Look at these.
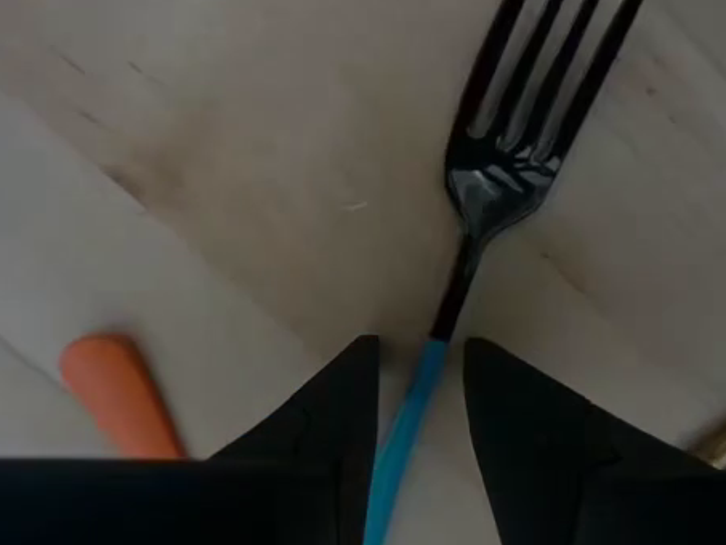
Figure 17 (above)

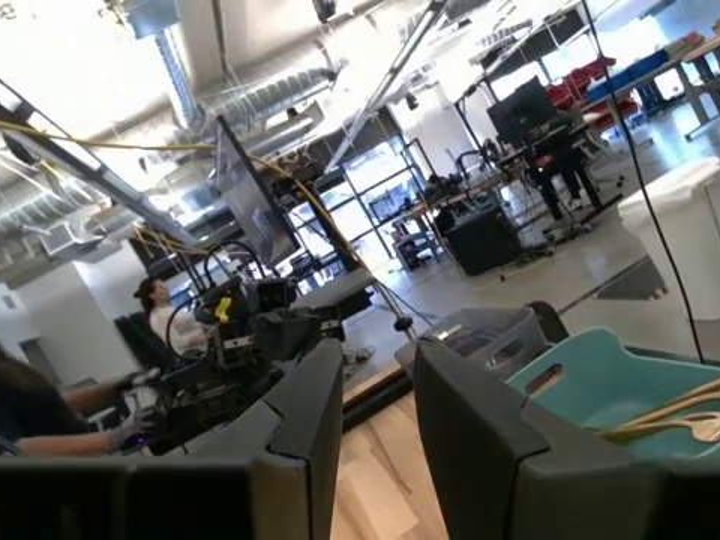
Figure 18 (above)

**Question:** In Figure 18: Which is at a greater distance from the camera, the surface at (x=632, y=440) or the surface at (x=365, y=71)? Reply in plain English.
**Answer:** That would be the surface at (x=365, y=71).

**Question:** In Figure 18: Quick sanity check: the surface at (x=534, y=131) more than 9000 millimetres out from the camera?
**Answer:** No

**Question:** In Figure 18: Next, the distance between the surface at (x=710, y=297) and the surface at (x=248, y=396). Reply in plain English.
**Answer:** Roughly 2151 millimetres in a straight line.

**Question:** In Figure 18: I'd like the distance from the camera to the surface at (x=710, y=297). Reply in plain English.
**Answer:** It's 2094 millimetres away.

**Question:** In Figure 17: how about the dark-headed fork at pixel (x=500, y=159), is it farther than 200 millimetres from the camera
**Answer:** No

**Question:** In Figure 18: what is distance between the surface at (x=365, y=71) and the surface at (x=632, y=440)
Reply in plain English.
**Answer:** Estimated: 5337 millimetres.

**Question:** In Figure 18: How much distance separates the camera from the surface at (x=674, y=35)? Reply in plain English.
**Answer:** That's 4514 millimetres.

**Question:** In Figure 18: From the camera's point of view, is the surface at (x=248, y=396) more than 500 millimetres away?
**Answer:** Yes

